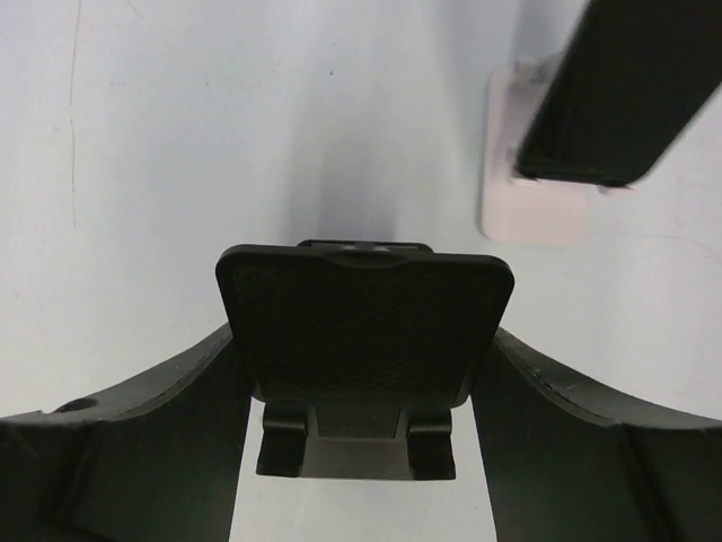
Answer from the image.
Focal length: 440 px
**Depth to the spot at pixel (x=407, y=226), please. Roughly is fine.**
27 cm

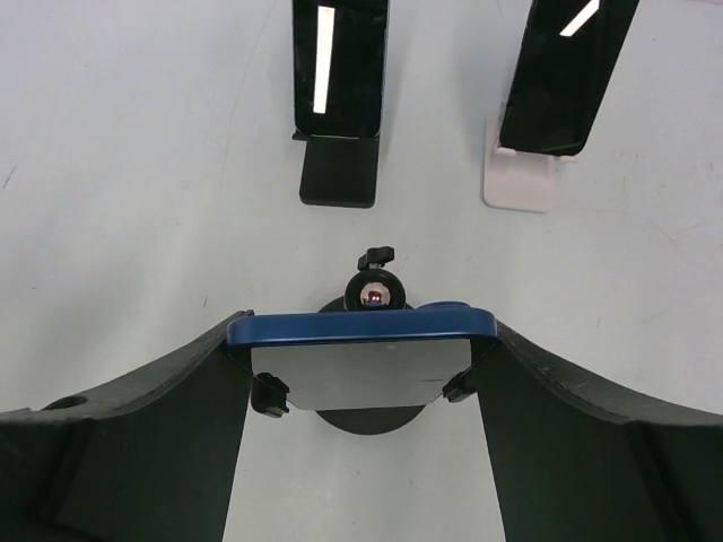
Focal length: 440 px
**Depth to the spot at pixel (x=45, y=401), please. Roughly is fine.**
35 cm

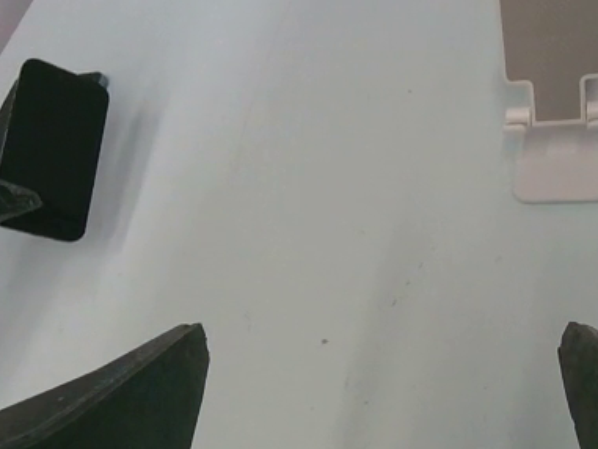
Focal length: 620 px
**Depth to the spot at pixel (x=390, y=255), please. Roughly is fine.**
44 cm

